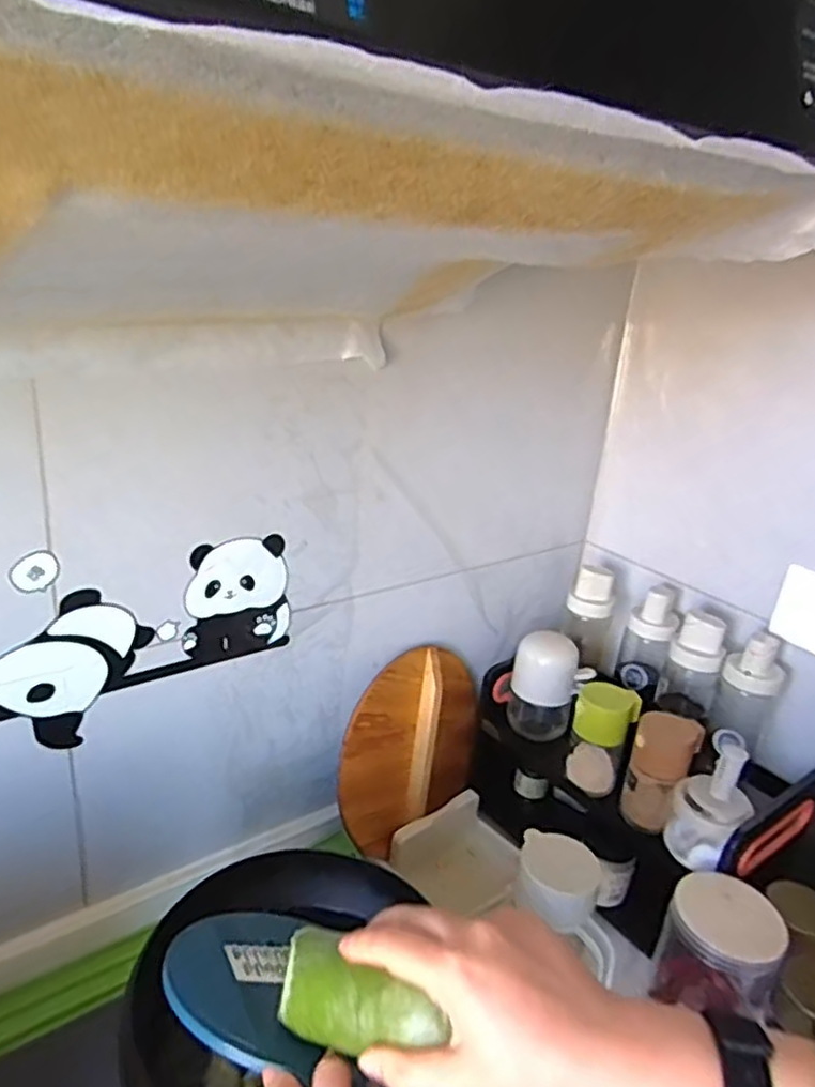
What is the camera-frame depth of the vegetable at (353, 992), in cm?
43.4
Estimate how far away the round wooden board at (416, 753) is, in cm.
91.8
